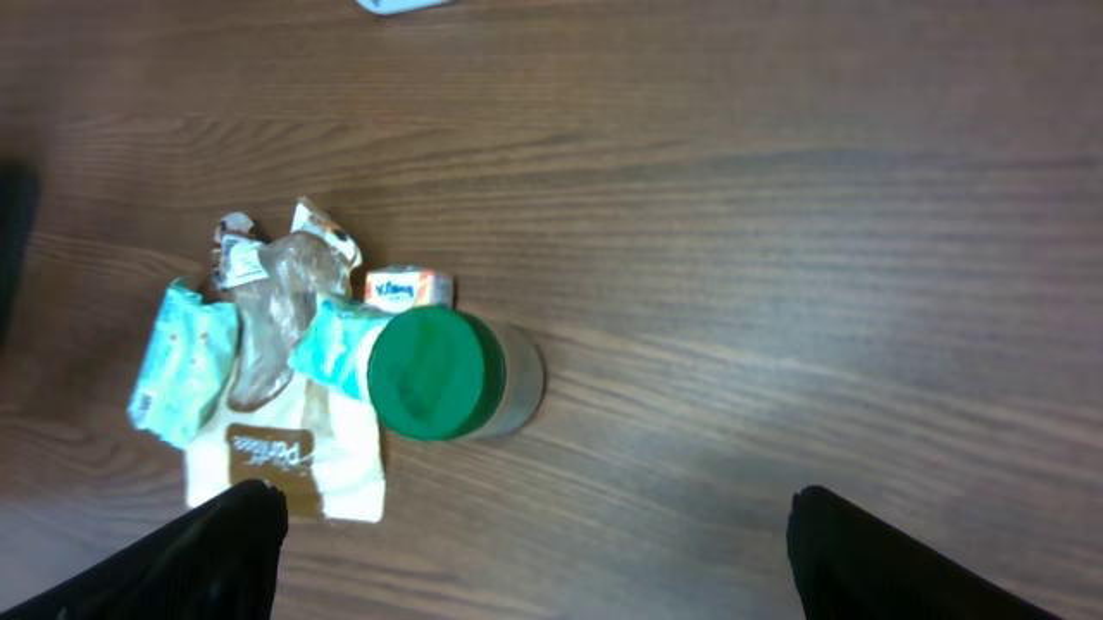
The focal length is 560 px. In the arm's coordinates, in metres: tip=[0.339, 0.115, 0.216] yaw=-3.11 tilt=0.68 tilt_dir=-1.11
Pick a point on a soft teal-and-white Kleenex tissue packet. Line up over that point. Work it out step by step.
Soft teal-and-white Kleenex tissue packet: at (193, 341)
Where the gripper would land: (679, 442)
Error right in the image ≈ -0.331 m
Error up in the image ≈ 0.063 m
Image right, in the arm's axes = (cos(yaw), sin(yaw)) = (cos(-3.11), sin(-3.11)) = (-1.000, -0.032)
Image up, in the arm's axes = (-sin(yaw), cos(yaw)) = (0.032, -1.000)
Move = error right × image right + error up × image up = -0.331 × (-1.000, -0.032) + 0.063 × (0.032, -1.000) = (0.333, -0.052) m
Target = tip + move = (0.339, 0.115) + (0.333, -0.052) = (0.672, 0.063) m
Length of the move = √(0.333² + (-0.052)²) = 0.337 m
Lined up to begin with (within 0.02 m)? 0.337 ≥ 0.02, so no
